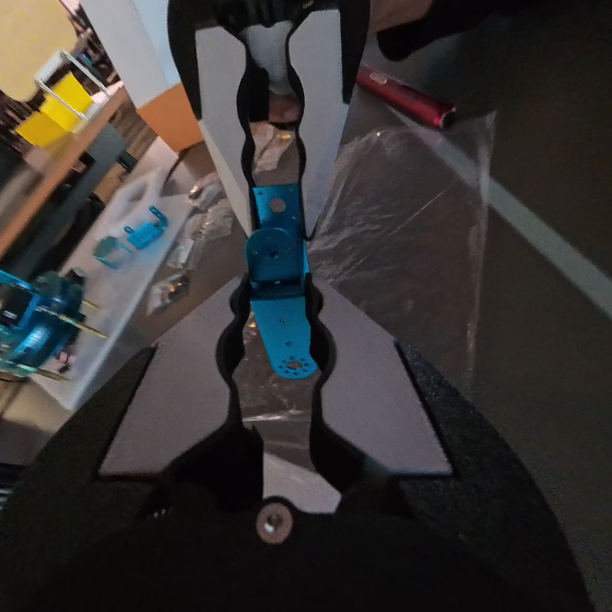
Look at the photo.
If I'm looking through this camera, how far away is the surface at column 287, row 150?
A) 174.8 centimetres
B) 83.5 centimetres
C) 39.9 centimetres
C) 39.9 centimetres
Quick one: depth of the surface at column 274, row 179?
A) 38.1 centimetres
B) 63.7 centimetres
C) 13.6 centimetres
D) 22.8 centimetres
A) 38.1 centimetres
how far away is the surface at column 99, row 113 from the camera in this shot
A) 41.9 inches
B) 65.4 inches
A) 41.9 inches
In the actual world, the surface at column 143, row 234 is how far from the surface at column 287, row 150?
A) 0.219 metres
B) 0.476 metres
A) 0.219 metres
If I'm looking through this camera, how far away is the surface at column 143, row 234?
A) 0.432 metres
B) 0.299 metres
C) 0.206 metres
A) 0.432 metres
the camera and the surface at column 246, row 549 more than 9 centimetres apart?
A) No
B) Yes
A) No
